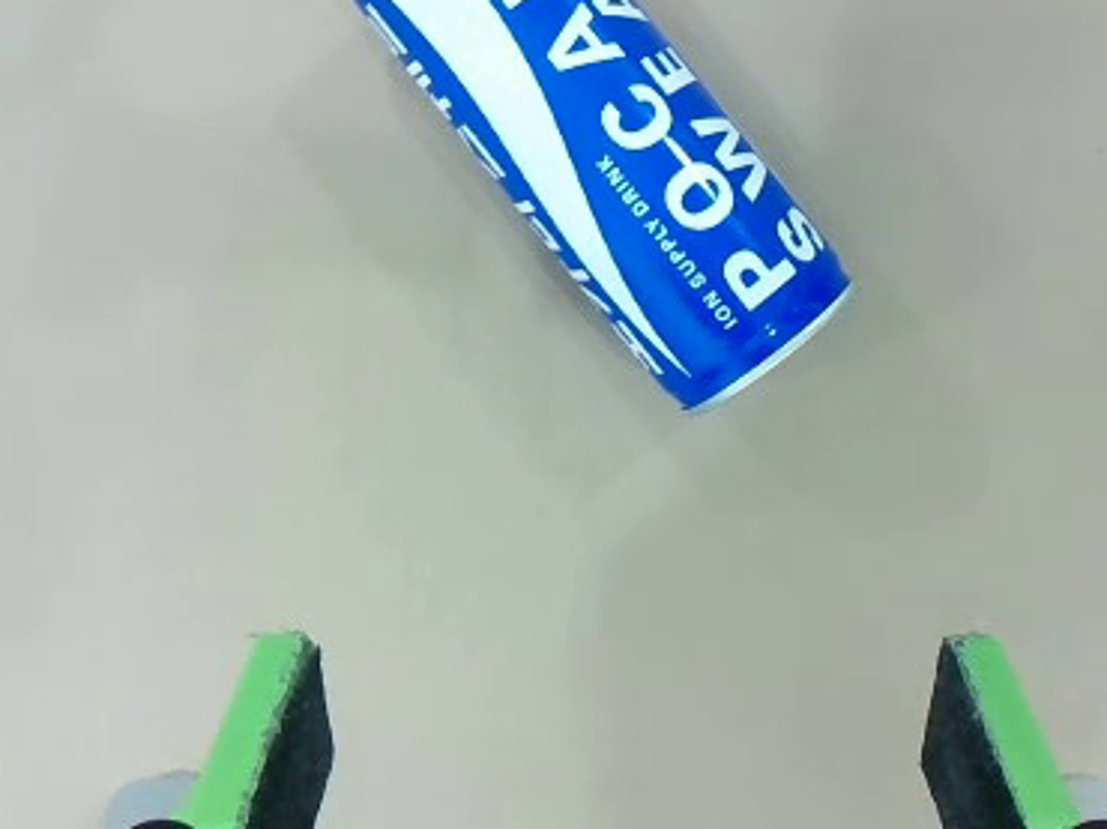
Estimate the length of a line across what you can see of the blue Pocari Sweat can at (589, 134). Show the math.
True size: about 4.9 cm
Edges: (513, 196), (684, 59)
Size in the image = sqrt((684 - 513)^2 + (196 - 59)^2) = 219 px
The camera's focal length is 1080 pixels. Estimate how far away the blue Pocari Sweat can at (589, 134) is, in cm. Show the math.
Distance = focal length * true size / size in the image = 1080 * 4.9 / 219 = 24.2 cm
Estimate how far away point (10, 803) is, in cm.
28.3
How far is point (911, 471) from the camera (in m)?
0.286
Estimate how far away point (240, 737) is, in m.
0.113
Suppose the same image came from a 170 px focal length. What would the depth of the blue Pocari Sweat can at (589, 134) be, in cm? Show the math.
Distance = focal length * true size / size in the image = 170 * 4.9 / 219 = 3.8 cm
